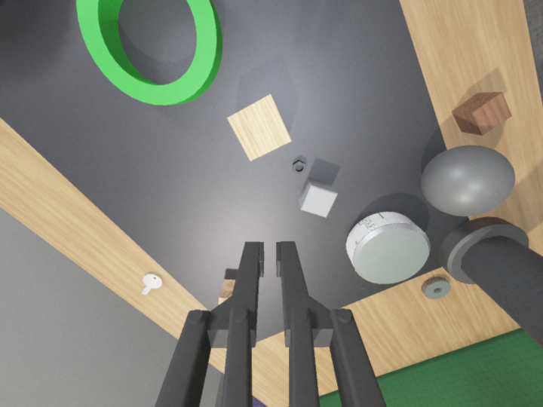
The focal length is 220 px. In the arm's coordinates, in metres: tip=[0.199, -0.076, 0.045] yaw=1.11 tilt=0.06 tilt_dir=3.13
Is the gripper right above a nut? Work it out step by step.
Nut: pixel (300, 170)
Where the gripper would land: (272, 171)
Offset right in the image ≈ 0.030 m
Offset up in the image ≈ 0.003 m
Image right, in the arm's axes = (cos(yaw), sin(yaw)) = (cos(1.11), sin(1.11)) = (0.445, 0.896)
Image up, in the arm's axes = (-sin(yaw), cos(yaw)) = (-0.896, 0.445)
Move = offset right × image right + offset up × image up = 0.030 × (0.445, 0.896) + 0.003 × (-0.896, 0.445) = (0.011, 0.028) m
Goal = tip + move = (0.199, -0.076) + (0.011, 0.028) = (0.210, -0.048) m
Distance to move = √(0.011² + 0.028²) = 0.030 m
Lined up (within 0.02 m)? 0.030 ≥ 0.02, so no
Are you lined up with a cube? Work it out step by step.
Cube: pixel (317, 197)
Where the gripper would land: (272, 171)
Offset right in the image ≈ 0.046 m
Offset up in the image ≈ -0.018 m
Image right, in the arm's axes = (cos(yaw), sin(yaw)) = (cos(1.11), sin(1.11)) = (0.445, 0.896)
Image up, in the arm's axes = (-sin(yaw), cos(yaw)) = (-0.896, 0.445)
Move = offset right × image right + offset up × image up = 0.046 × (0.445, 0.896) + (-0.018) × (-0.896, 0.445) = (0.037, 0.033) m
Goal = tip + move = (0.199, -0.076) + (0.037, 0.033) = (0.236, -0.043) m
Distance to move = √(0.037² + 0.033²) = 0.050 m
Lined up (within 0.02 m)? 0.050 ≥ 0.02, so no
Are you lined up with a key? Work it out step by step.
Key: pixel (151, 282)
Where the gripper would land: (272, 171)
Offset right in the image ≈ -0.171 m
Offset up in the image ≈ -0.160 m
Image right, in the arm's axes = (cos(yaw), sin(yaw)) = (cos(1.11), sin(1.11)) = (0.445, 0.896)
Image up, in the arm's axes = (-sin(yaw), cos(yaw)) = (-0.896, 0.445)
Move = offset right × image right + offset up × image up = -0.171 × (0.445, 0.896) + (-0.160) × (-0.896, 0.445) = (0.067, -0.224) m
Goal = tip + move = (0.199, -0.076) + (0.067, -0.224) = (0.266, -0.300) m
Distance to move = √(0.067² + (-0.224)²) = 0.234 m
Lined up (within 0.02 m)? 0.234 ≥ 0.02, so no
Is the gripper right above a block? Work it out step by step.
Block: pixel (482, 113)
Where the gripper would land: (272, 171)
Offset right in the image ≈ 0.183 m
Offset up in the image ≈ 0.061 m
Image right, in the arm's axes = (cos(yaw), sin(yaw)) = (cos(1.11), sin(1.11)) = (0.445, 0.896)
Image up, in the arm's axes = (-sin(yaw), cos(yaw)) = (-0.896, 0.445)
Move = offset right × image right + offset up × image up = 0.183 × (0.445, 0.896) + 0.061 × (-0.896, 0.445) = (0.027, 0.191) m
Goal = tip + move = (0.199, -0.076) + (0.027, 0.191) = (0.226, 0.115) m
Distance to move = √(0.027² + 0.191²) = 0.193 m
Lined up (within 0.02 m)? 0.193 ≥ 0.02, so no
